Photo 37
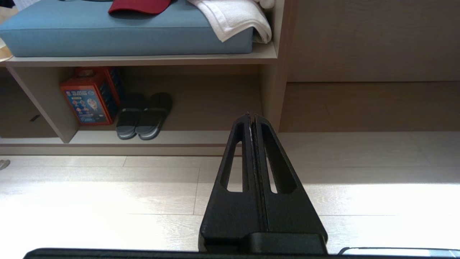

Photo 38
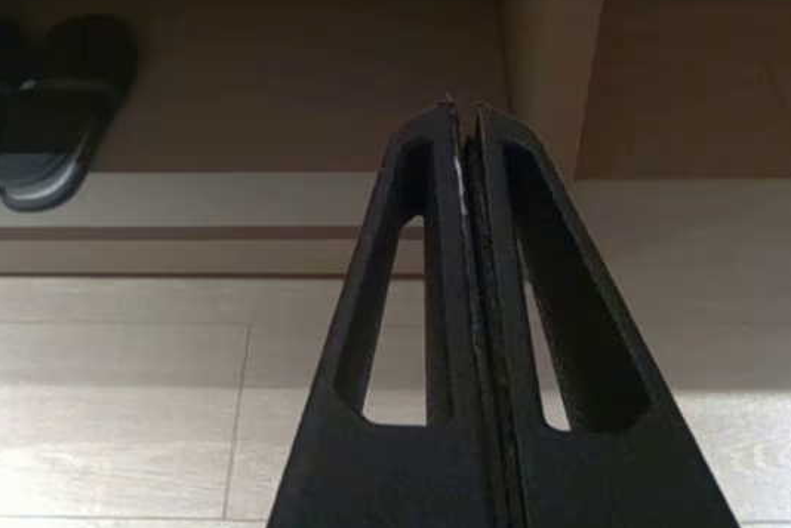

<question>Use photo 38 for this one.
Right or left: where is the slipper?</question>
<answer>Left</answer>
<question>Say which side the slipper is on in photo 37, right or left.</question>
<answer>Left</answer>
